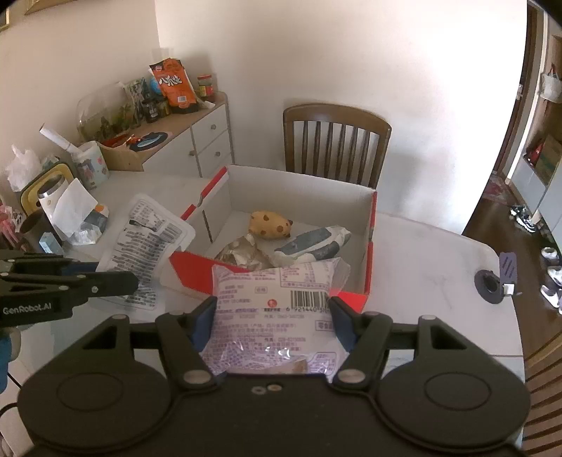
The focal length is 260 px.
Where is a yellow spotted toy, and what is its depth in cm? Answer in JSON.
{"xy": [270, 225], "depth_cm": 45.5}
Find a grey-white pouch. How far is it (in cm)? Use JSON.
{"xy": [313, 243], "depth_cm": 41.5}
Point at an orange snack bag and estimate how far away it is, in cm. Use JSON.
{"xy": [174, 86], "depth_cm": 88.1}
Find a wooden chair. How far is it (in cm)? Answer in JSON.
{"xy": [335, 141], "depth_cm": 108.0}
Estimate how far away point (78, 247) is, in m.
0.487
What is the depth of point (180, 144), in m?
0.855
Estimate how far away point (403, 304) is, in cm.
38.1
